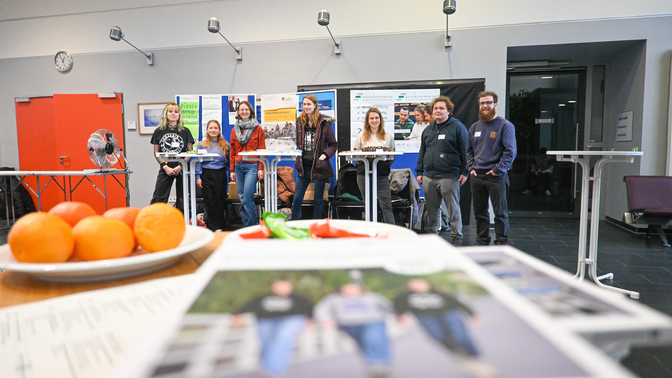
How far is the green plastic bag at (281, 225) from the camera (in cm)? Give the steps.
Endpoints: (265, 225), (310, 234)
Real span ~ 7.4 cm
Apparent span = sqrt((310 - 265)**2 + (234 - 225)**2) = 46 px
Focal length ~ 360 px
Depth = focal length * real span / apparent span = 360 * 7.4 / 46 = 57.9 cm
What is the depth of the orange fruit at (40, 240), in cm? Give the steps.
Endpoints: (7, 237), (74, 237)
Real span ~ 9.3 cm
Apparent span = 74 - 7 = 67 px
Depth = focal length * real span / apparent span = 360 * 9.3 / 67 = 50.0 cm
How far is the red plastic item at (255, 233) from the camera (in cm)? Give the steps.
Endpoints: (239, 236), (264, 220)
Real span ~ 4.6 cm
Apparent span = sqrt((264 - 239)**2 + (236 - 220)**2) = 30 px
Depth = focal length * real span / apparent span = 360 * 4.6 / 30 = 55.2 cm
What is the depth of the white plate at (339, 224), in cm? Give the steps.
Endpoints: (231, 232), (414, 231)
Real span ~ 35.3 cm
Apparent span = sqrt((414 - 231)**2 + (232 - 231)**2) = 183 px
Depth = focal length * real span / apparent span = 360 * 35.3 / 183 = 69.4 cm
